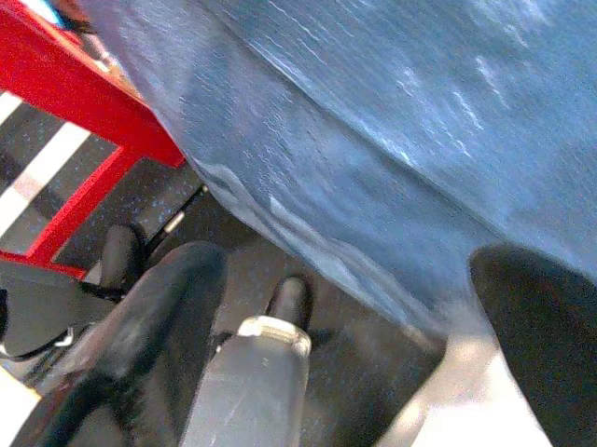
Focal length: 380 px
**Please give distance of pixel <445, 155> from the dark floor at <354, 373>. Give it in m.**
0.573 meters or so.

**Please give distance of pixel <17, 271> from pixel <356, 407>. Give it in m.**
0.514 meters or so.

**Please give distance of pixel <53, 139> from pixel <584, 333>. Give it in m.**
0.788 meters or so.

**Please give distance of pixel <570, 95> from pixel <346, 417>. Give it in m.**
0.640 meters or so.

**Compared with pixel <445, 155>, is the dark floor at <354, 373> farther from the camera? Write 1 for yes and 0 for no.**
1

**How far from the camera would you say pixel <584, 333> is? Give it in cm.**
Depth: 6.3 centimeters.

